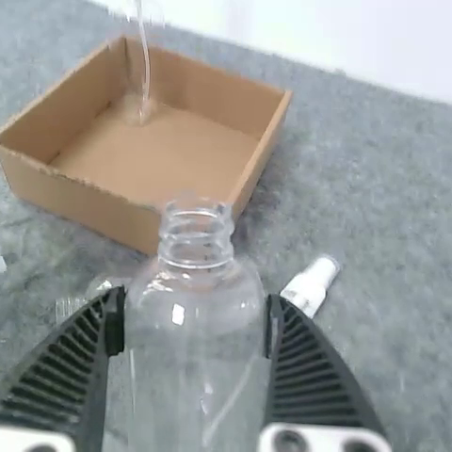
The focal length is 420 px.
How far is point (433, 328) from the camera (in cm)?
27.3
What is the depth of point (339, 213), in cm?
32.9
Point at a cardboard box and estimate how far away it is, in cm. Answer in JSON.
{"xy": [74, 159], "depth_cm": 34.2}
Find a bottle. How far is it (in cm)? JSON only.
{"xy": [194, 311], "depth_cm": 11.9}
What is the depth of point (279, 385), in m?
0.09
